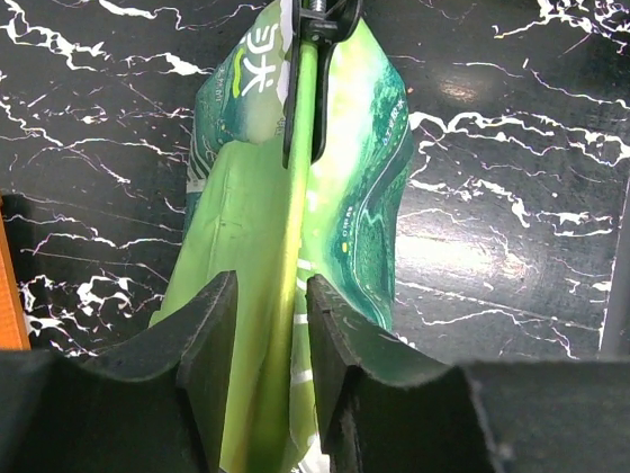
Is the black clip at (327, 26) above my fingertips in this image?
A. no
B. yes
B
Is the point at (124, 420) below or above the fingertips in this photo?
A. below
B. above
A
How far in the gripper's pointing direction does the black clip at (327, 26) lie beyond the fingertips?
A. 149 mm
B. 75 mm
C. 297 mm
B
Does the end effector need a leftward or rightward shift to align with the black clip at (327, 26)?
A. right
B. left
A
